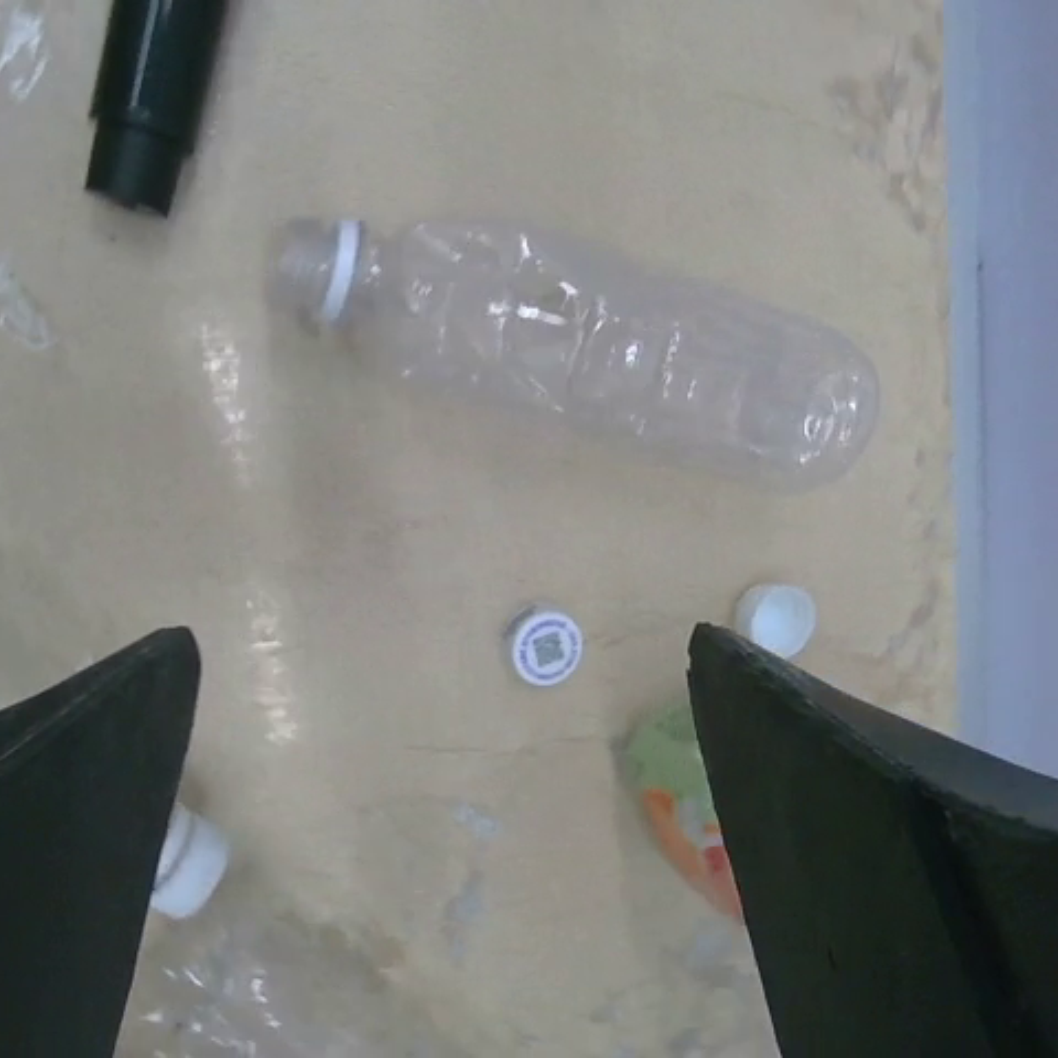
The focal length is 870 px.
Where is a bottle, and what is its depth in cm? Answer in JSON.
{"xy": [503, 314], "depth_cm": 31.7}
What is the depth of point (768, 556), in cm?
37.0
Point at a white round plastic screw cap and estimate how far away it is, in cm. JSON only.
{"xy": [543, 638], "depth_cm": 33.0}
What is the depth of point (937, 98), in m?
0.360
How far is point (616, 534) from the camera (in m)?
0.345
